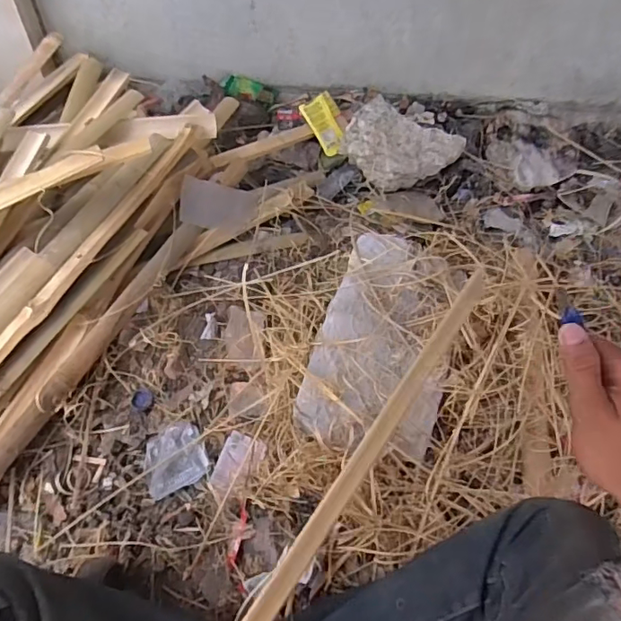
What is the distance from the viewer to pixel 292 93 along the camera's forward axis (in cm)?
114.1

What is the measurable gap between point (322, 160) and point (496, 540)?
81.0 centimetres

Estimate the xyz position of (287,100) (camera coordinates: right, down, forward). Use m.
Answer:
(-0.051, -0.467, 1.148)

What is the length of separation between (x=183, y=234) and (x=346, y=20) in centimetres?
55.8

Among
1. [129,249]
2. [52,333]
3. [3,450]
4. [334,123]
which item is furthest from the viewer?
[334,123]

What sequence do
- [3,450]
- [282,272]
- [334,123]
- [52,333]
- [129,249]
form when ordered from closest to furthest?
[3,450]
[52,333]
[129,249]
[282,272]
[334,123]

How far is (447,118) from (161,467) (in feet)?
2.991

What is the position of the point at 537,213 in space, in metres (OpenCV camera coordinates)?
(0.465, -0.199, 1.052)

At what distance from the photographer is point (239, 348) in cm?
83.5

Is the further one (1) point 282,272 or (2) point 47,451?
(1) point 282,272

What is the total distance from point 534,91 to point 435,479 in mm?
876

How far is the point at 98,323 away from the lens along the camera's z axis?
2.519 ft

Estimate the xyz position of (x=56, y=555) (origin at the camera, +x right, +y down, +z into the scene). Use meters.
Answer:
(-0.327, 0.315, 0.662)

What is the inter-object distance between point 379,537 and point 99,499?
38.2cm

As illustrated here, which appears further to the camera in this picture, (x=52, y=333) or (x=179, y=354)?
(x=179, y=354)

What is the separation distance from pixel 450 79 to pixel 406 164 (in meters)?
0.272

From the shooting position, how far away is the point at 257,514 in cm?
69.0

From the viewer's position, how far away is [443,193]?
103.0 centimetres

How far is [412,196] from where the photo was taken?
1.054 m

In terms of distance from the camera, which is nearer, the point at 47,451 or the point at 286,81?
the point at 47,451

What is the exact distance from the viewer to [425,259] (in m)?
0.816

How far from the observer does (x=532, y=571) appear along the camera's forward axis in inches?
19.46

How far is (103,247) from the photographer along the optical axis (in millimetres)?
776
